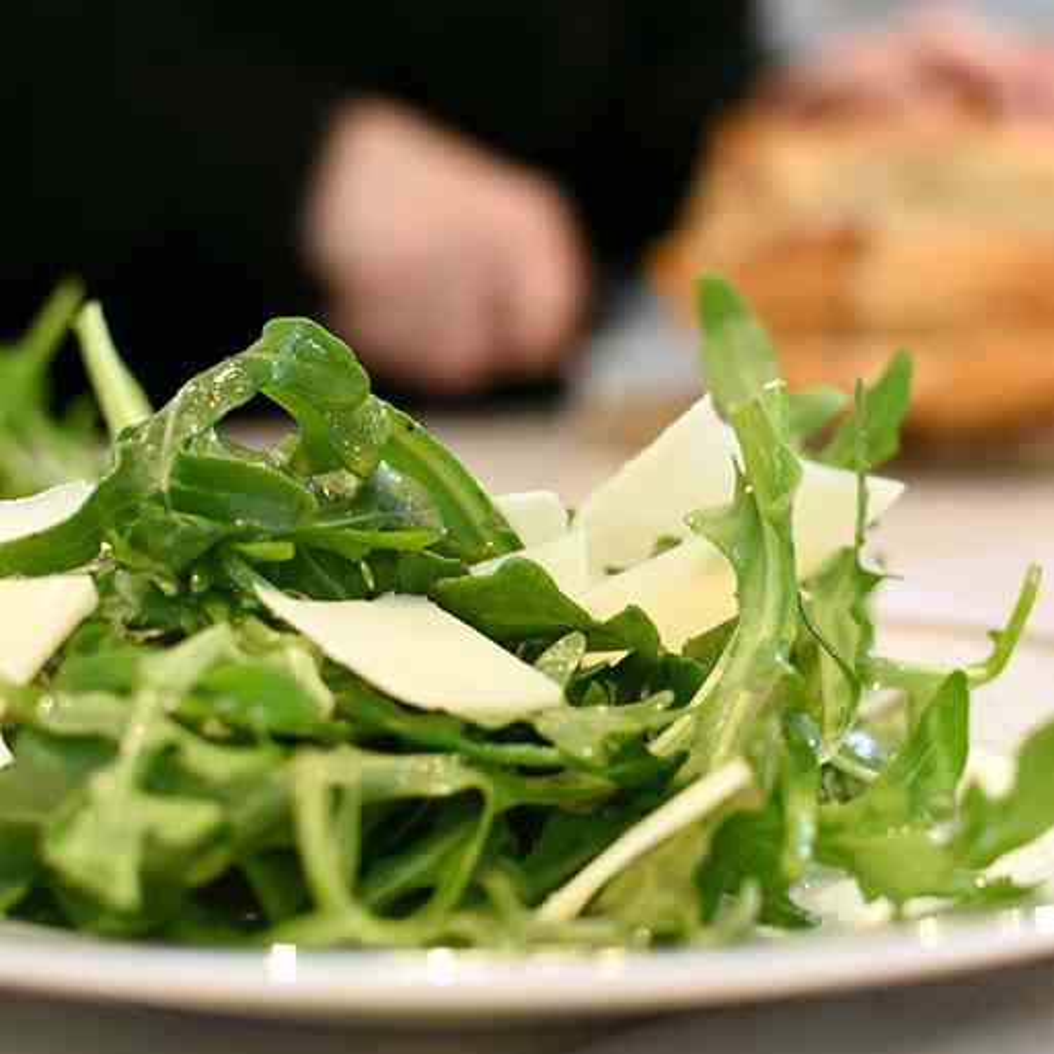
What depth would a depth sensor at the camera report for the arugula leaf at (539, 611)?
Roughly 45.0 centimetres

